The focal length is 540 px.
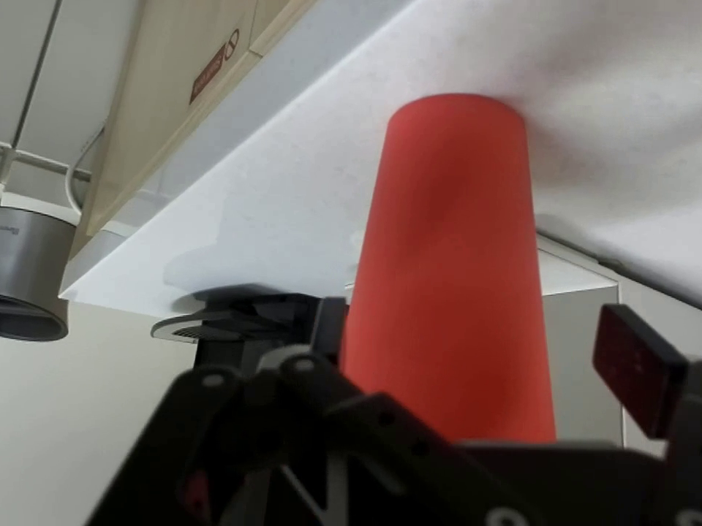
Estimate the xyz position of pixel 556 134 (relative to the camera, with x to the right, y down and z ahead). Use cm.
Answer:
(8.8, -5.5, 22.5)

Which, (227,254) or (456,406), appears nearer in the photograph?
(456,406)

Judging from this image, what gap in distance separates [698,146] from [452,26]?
0.127 metres

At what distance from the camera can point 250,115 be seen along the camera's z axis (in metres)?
0.267

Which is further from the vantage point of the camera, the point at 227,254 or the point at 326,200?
the point at 227,254

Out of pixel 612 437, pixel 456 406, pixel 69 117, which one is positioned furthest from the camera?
pixel 69 117

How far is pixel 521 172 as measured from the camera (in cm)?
20.3

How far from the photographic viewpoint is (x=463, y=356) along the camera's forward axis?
0.540 feet

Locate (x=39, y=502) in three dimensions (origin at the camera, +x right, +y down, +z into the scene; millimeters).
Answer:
(-546, 421, 967)

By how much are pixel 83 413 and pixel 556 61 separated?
1.074 meters

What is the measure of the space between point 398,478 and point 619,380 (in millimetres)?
93

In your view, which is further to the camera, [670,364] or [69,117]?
[69,117]

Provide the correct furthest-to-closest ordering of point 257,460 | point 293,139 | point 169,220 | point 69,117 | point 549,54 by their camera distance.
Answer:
point 69,117
point 169,220
point 293,139
point 549,54
point 257,460

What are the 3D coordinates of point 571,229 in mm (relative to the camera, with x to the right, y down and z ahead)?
(135, -21, 322)

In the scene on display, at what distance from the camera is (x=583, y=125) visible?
0.217m

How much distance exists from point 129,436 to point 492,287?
1059mm

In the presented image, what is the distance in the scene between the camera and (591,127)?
0.714ft

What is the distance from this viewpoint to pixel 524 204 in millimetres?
198

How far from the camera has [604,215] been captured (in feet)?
0.977

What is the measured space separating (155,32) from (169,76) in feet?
0.699

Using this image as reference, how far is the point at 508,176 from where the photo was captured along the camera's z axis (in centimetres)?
19.6

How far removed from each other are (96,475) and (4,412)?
199 millimetres

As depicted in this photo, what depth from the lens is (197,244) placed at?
0.443 m
